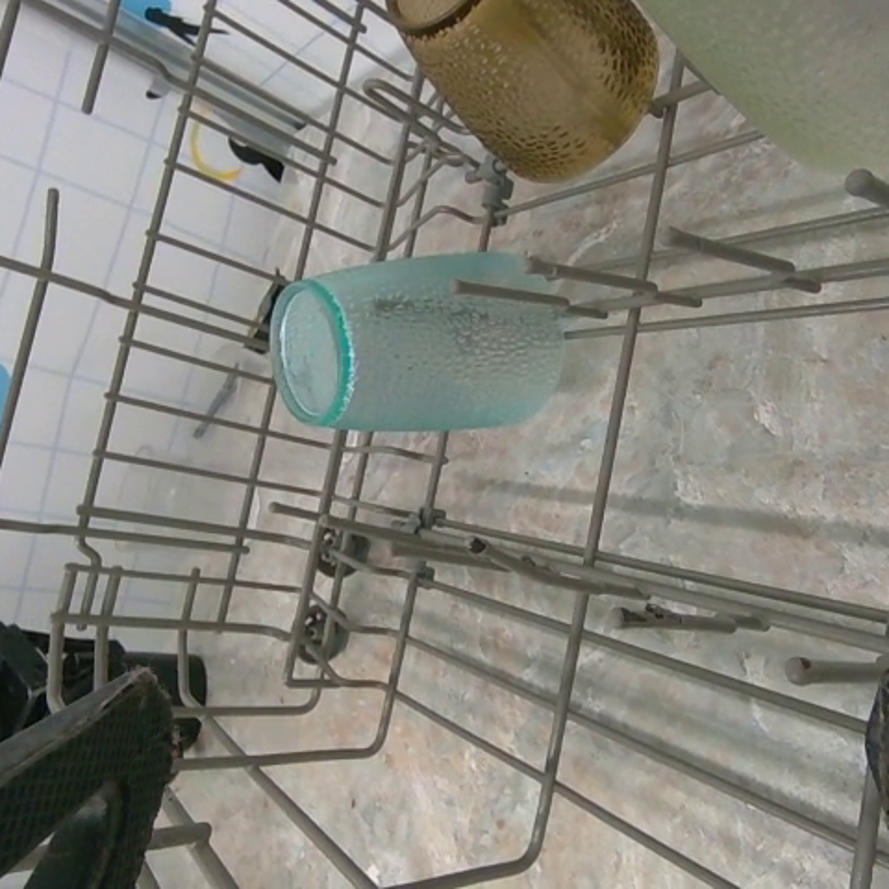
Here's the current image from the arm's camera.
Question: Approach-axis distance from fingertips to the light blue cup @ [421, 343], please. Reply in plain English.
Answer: 18.0 cm along the approach axis.

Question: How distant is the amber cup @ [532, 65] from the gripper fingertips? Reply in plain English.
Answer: Around 20.7 cm to the amber cup @ [532, 65].

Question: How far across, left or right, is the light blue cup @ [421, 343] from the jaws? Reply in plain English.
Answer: That's 3.3 cm left.

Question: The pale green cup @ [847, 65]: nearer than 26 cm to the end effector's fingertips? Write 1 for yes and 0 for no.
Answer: 1

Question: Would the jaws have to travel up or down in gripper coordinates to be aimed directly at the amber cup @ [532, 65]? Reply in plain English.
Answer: You'd move up.

